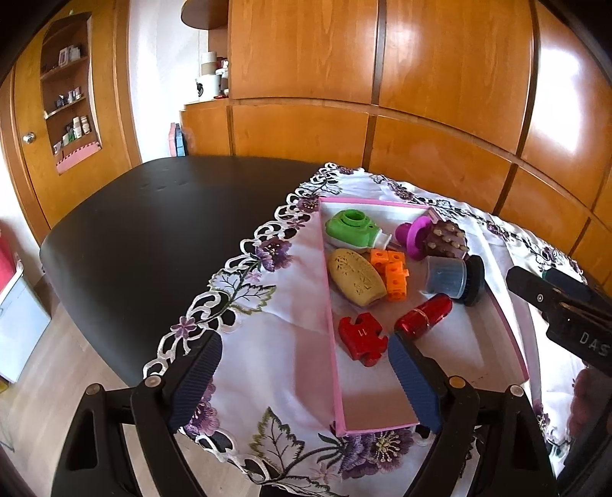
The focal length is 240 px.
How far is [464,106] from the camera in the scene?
1.075 feet

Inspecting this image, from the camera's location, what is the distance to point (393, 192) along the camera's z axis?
1.355ft

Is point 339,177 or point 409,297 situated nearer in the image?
point 409,297

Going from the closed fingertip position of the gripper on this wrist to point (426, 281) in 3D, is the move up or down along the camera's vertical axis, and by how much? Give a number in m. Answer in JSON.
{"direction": "up", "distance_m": 0.020}

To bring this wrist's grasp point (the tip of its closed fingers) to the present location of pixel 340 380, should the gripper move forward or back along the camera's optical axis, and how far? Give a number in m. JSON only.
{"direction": "forward", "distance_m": 0.036}

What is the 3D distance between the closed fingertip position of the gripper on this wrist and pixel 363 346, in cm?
7.0

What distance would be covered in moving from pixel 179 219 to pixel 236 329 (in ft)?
0.80

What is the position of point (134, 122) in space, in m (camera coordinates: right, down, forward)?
(-1.237, -1.057, 1.129)

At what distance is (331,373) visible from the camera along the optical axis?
0.568 ft

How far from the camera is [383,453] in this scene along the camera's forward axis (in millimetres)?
125

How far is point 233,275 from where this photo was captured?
25.4cm

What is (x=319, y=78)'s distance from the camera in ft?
1.33

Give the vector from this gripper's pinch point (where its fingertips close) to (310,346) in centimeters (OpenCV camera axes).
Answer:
(0.6, 3.2, 6.1)

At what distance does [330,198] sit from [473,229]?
281 millimetres

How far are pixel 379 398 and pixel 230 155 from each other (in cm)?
65.7

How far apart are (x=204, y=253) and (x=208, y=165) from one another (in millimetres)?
376

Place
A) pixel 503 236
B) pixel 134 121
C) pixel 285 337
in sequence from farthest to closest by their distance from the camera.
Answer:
pixel 134 121
pixel 503 236
pixel 285 337

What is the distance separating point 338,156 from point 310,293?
1.399 feet

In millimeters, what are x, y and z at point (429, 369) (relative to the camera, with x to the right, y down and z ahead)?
(49, 39, 76)

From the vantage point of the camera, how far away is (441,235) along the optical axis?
0.802 ft

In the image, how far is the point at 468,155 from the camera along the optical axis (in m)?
0.40

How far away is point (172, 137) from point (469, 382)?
0.98 meters

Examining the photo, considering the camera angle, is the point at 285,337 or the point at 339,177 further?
the point at 339,177

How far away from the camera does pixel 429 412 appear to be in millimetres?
62

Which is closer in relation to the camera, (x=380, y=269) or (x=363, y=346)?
(x=363, y=346)

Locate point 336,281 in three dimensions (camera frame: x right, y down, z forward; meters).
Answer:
(0.031, 0.014, 0.225)

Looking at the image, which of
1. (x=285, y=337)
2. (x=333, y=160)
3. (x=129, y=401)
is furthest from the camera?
(x=333, y=160)
